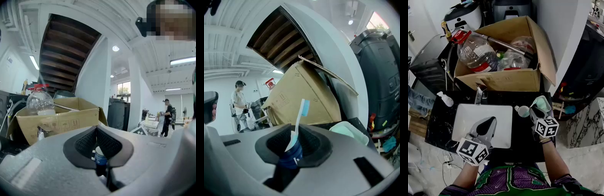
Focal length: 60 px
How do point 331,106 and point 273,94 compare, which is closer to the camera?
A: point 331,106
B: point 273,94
A
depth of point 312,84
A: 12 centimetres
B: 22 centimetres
B
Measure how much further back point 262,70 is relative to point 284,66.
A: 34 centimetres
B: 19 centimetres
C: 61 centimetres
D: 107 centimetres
C
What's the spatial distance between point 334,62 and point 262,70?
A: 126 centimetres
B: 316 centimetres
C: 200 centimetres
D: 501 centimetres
B
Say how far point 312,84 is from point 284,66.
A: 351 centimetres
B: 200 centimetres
B
